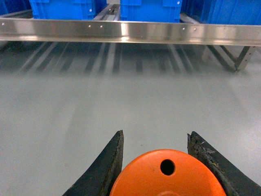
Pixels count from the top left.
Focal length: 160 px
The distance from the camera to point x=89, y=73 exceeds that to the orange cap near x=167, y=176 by one hundred eleven centimetres.
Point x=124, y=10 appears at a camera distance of eighty centimetres.
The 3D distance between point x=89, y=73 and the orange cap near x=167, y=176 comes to one hundred eighteen centimetres.
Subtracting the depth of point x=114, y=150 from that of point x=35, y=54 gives one hundred thirty centimetres.
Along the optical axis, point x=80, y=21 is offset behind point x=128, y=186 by sixty-nine centimetres.
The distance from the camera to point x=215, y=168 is seven centimetres.
